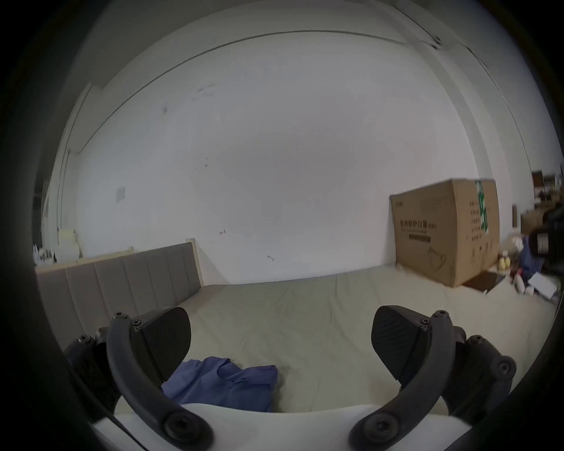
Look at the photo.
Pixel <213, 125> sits 116 cm from the camera.
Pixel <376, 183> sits 105 cm from the camera.
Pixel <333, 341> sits 43 cm from the camera.
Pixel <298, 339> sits 48 cm from the camera.
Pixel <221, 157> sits 116 cm from the camera.
